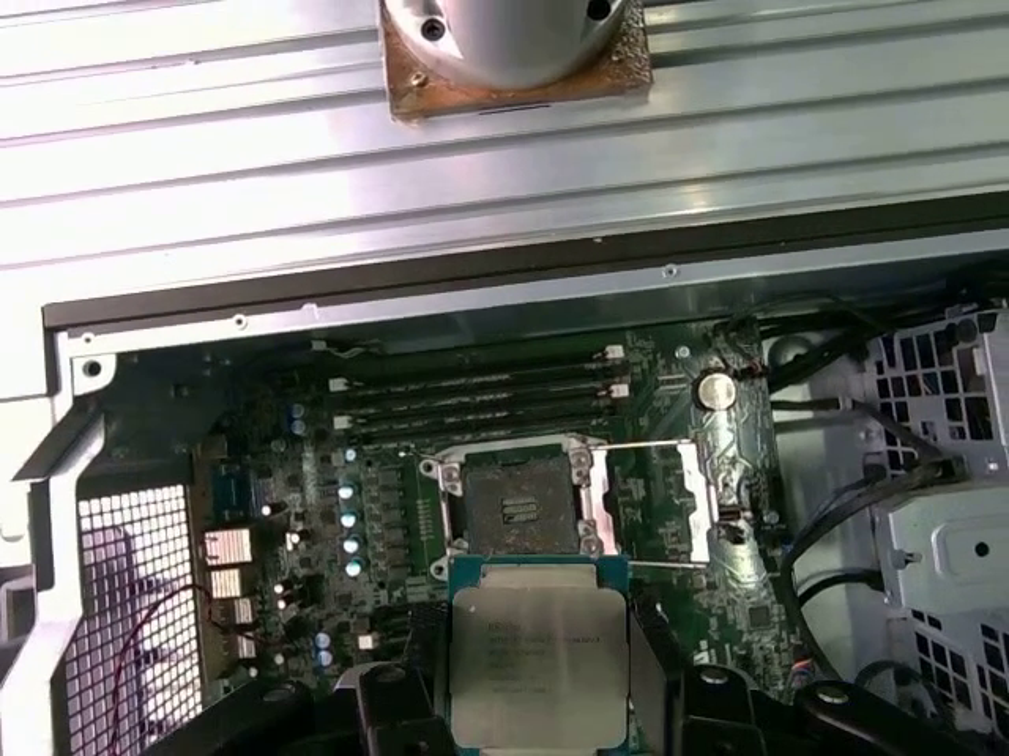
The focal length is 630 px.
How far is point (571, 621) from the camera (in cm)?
15.3
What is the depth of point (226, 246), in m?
0.37
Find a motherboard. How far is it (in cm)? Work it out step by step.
Pixel: (363, 465)
Endpoints: (203, 532), (778, 508)
Apparent span = sqrt((778 - 203)**2 + (532 - 508)**2) = 576 px
Physical span ~ 30.1 cm
Distance from the camera = focal length * physical span / apparent span = 630 * 30.1 / 576 = 32.9 cm
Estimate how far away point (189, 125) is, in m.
0.38
